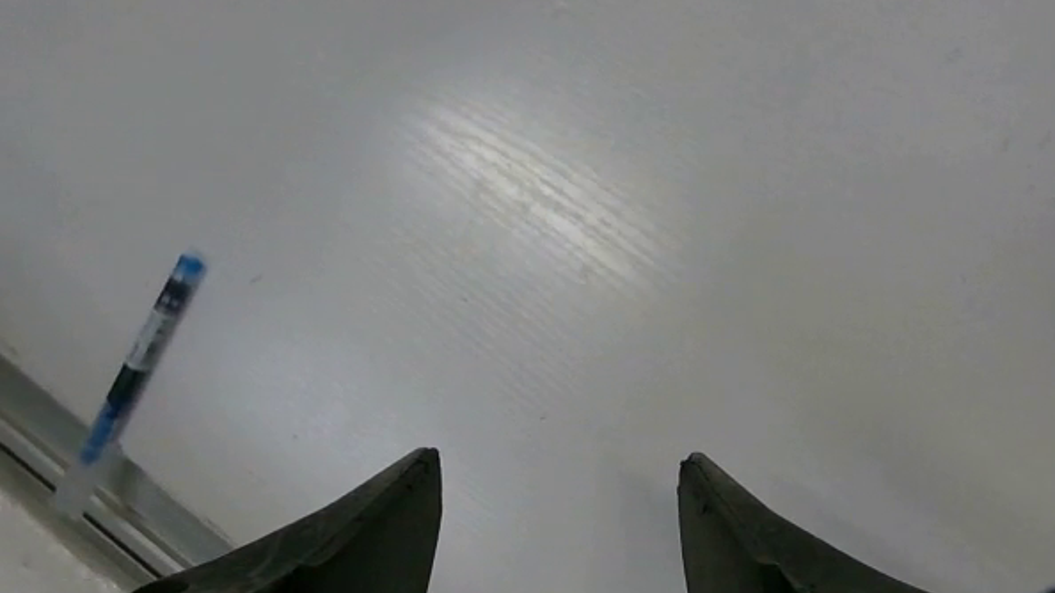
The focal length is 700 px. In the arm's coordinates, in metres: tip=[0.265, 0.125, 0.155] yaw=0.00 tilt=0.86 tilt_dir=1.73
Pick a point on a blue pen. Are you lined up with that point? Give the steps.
Blue pen: pixel (134, 382)
Going straight down, the gripper lands at: (636, 415)
Error right in the picture ≈ -0.234 m
Error up in the picture ≈ 0.013 m
Picture right, in the arm's axes = (cos(yaw), sin(yaw)) = (cos(0.00), sin(0.00)) = (1.000, 0.000)
Picture up, in the arm's axes = (-sin(yaw), cos(yaw)) = (0.000, 1.000)
Move = error right * picture right + error up * picture up = -0.234 * (1.000, 0.000) + 0.013 * (0.000, 1.000) = (-0.234, 0.013) m
Goal = tip + move = (0.265, 0.125) + (-0.234, 0.013) = (0.031, 0.138) m
Length of the move = sqrt((-0.234)^2 + 0.013^2) = 0.234 m
Lined up (within 0.02 m)? 0.234 >= 0.02, so no
